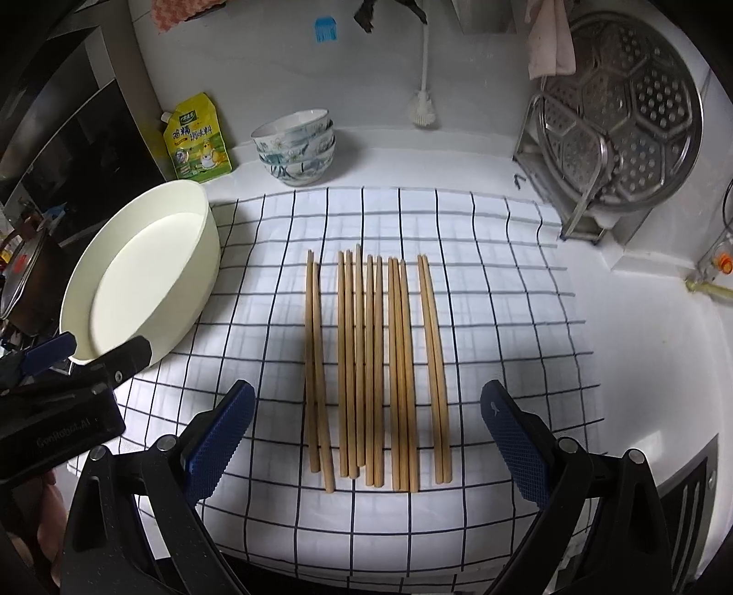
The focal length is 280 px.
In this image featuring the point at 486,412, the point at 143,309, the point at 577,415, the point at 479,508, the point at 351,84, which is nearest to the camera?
the point at 486,412

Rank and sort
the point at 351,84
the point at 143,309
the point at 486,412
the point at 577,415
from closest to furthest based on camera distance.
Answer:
the point at 486,412, the point at 577,415, the point at 143,309, the point at 351,84

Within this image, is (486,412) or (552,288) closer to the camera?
(486,412)

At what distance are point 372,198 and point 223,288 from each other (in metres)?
0.217

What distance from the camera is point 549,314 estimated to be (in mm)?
272

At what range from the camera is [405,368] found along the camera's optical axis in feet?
0.833

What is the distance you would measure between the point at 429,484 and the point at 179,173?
64.1cm

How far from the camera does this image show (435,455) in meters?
0.216

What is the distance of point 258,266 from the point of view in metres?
0.322

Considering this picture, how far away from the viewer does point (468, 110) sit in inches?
14.70

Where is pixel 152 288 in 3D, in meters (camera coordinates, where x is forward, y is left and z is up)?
(0.291, 0.285, 0.031)

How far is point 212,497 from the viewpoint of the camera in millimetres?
193

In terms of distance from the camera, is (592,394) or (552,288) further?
(552,288)

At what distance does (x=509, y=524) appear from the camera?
0.566 feet

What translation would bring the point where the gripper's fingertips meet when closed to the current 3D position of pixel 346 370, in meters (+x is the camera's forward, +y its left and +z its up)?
(0.126, 0.021, -0.017)

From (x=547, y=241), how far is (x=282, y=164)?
0.379 metres

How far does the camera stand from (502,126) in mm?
388

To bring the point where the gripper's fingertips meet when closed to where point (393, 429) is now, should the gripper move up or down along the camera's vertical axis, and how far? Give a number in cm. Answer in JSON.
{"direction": "down", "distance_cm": 6.4}

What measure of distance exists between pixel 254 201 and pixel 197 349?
222 millimetres

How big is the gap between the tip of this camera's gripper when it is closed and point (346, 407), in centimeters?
12.2

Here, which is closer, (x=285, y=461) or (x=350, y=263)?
(x=285, y=461)

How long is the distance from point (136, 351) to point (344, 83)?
463mm

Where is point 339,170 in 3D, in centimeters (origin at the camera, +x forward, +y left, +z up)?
(41.5, 4.7, 22.9)

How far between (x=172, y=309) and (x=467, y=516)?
33.2 centimetres

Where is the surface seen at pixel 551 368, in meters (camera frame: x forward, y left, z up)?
(0.243, -0.189, -0.058)

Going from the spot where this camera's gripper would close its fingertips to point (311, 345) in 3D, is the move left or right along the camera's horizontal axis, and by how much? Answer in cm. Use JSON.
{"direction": "left", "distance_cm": 5.6}

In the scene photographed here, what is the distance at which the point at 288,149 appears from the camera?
31.8cm
